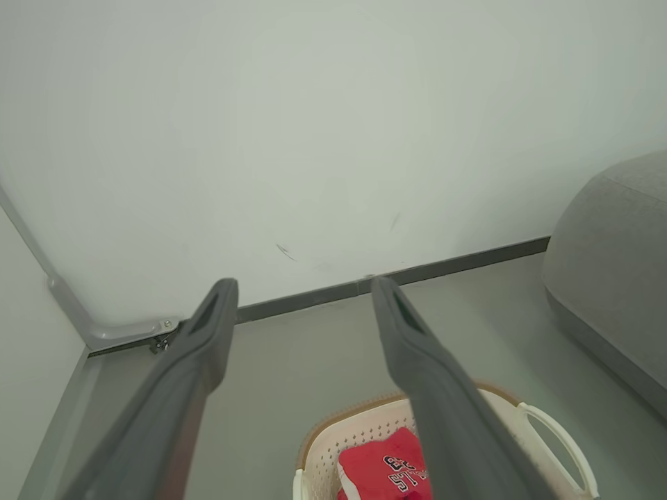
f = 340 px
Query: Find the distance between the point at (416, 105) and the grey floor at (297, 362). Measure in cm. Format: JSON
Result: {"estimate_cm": 58.8}
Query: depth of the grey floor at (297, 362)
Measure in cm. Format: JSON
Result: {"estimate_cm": 72.3}
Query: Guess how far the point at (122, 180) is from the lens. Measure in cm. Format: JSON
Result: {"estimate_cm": 63.5}
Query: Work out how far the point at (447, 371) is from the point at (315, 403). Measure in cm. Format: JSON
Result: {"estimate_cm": 62.6}
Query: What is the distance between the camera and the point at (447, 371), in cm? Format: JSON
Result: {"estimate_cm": 7.0}
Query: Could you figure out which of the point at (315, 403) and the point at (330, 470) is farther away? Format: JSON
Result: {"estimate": "point at (315, 403)"}
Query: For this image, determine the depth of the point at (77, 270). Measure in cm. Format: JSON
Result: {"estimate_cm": 68.9}
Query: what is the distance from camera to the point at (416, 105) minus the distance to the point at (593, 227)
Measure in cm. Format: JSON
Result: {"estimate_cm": 14.6}
